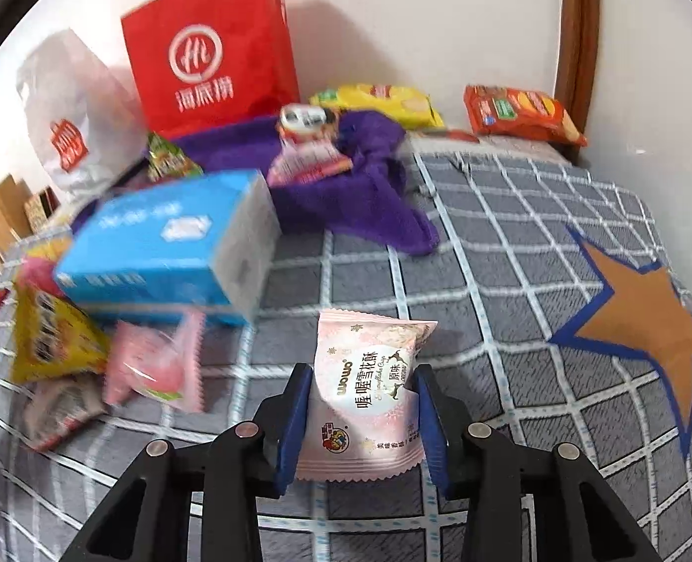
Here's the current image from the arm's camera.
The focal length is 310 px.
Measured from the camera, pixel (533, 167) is 266 millimeters away.
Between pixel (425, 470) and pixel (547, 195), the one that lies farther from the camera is pixel (547, 195).
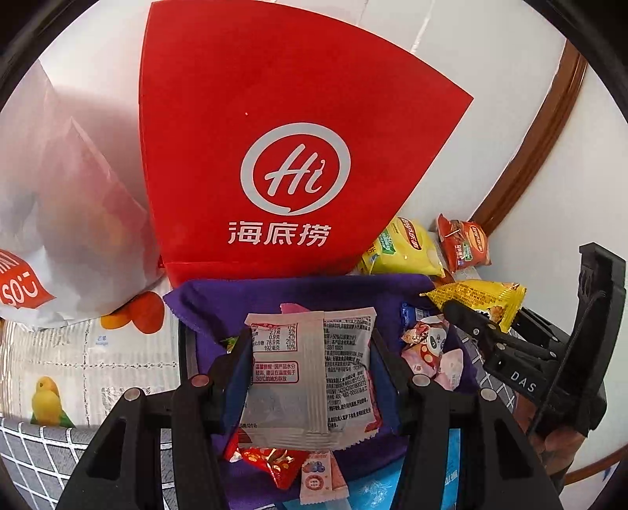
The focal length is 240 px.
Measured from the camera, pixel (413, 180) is 194 millimeters away.
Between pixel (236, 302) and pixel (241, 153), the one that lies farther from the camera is pixel (236, 302).
